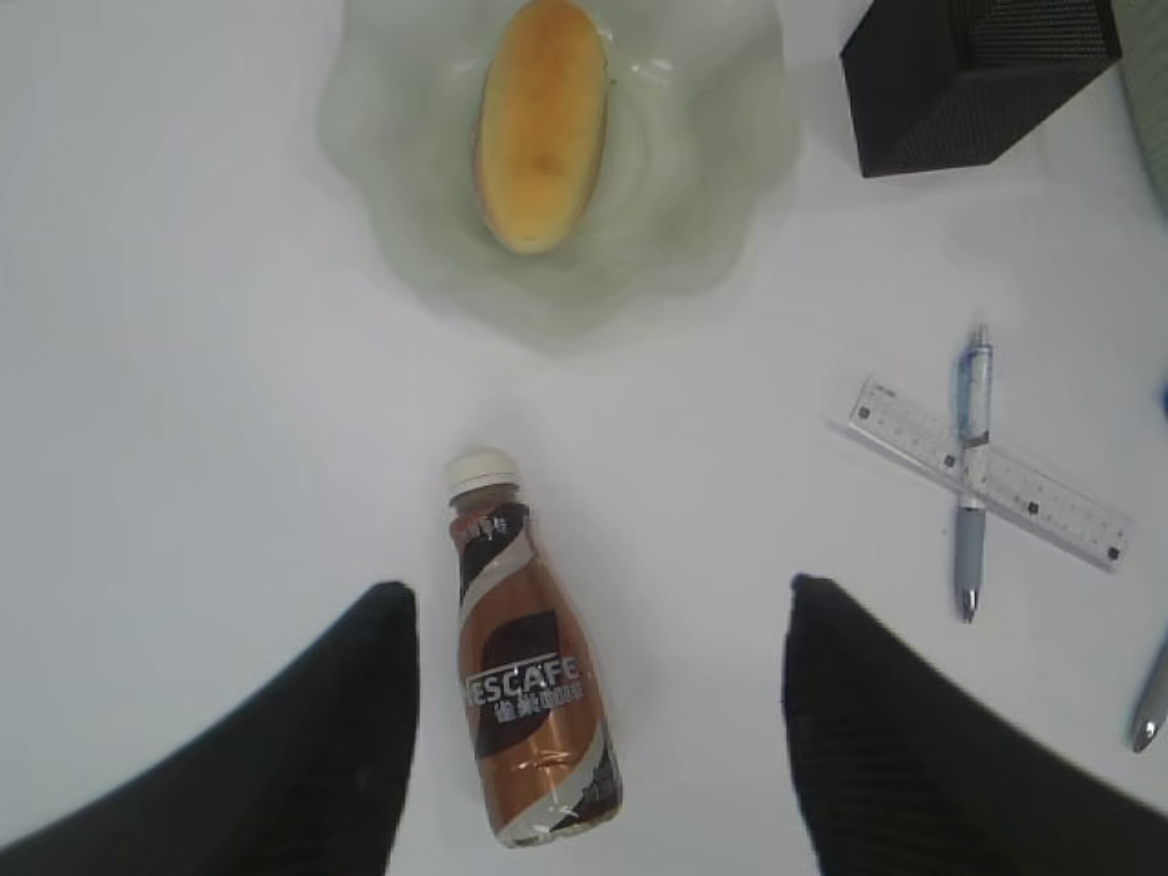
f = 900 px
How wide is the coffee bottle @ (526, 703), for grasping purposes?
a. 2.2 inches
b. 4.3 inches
a

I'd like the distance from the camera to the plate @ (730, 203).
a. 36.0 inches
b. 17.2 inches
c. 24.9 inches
b

